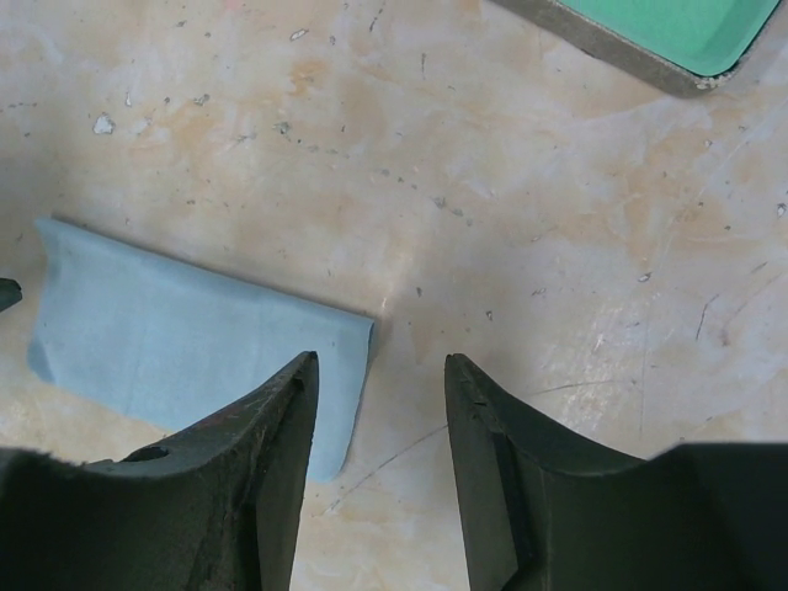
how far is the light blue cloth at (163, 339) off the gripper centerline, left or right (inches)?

Looks like 3.4 in left.

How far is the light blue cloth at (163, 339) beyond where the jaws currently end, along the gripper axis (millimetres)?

28 mm along the approach axis.

